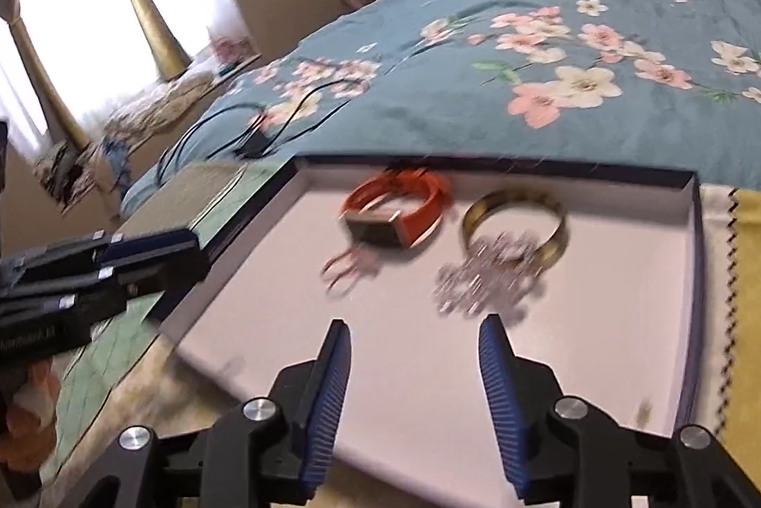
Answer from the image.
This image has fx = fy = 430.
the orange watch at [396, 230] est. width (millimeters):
70
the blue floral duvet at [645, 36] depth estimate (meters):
0.606
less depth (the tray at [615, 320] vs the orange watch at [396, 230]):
tray
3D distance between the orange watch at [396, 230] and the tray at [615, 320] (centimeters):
13.3
